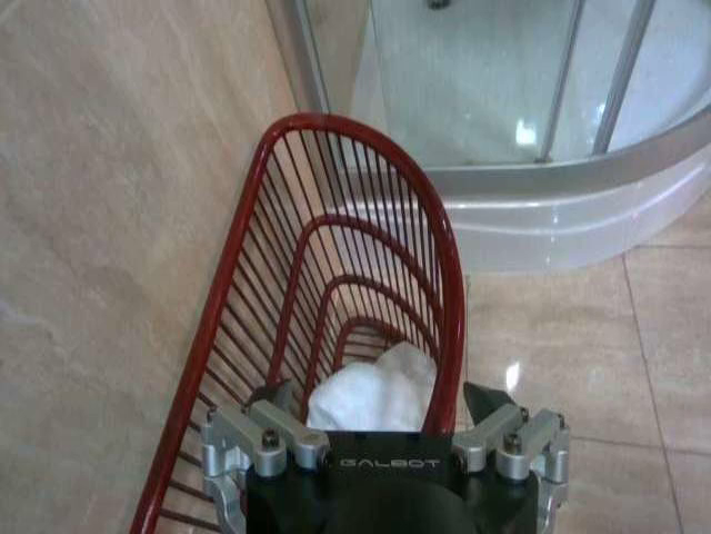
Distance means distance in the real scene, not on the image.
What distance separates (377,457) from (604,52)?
565 millimetres

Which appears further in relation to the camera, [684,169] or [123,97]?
[684,169]

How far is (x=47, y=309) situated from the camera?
22.9 cm

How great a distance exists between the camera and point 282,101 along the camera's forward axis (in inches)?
21.49

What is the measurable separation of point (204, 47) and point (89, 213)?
0.188 metres

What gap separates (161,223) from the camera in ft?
1.051

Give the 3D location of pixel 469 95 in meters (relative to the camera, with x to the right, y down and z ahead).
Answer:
(0.171, -0.203, 0.561)

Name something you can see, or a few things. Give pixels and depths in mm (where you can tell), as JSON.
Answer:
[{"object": "hamper", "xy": [333, 256]}, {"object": "tiled wall", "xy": [122, 223], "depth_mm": 282}, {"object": "towel", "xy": [371, 389]}]

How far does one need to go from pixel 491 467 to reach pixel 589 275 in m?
0.771

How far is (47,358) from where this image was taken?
0.754 feet

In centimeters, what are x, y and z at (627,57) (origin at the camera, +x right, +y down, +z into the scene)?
(37.5, -22.2, 50.4)

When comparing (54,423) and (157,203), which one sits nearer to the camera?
(54,423)

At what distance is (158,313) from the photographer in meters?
0.318

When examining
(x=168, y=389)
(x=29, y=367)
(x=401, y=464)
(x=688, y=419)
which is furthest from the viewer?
(x=688, y=419)

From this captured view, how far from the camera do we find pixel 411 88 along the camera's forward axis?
574 mm

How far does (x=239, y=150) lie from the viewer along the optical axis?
0.438 metres

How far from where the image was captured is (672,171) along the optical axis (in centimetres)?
65.0

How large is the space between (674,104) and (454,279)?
0.627 metres
